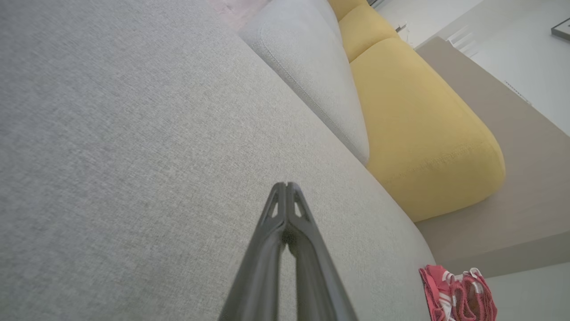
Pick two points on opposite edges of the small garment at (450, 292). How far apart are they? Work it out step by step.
Actual span ≈ 11.4 cm
Edges: (425, 292), (490, 292)
Span in the image = 490 - 425 = 65 px
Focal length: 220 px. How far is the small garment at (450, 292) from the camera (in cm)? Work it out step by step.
Depth = focal length · actual span / span in the image = 220 · 11.4 / 65 = 38.6 cm
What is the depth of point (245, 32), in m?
0.57
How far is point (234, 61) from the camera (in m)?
0.29
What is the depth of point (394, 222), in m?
0.47
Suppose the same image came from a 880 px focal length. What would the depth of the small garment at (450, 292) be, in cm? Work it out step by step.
Depth = focal length · actual span / span in the image = 880 · 11.4 / 65 = 154.3 cm
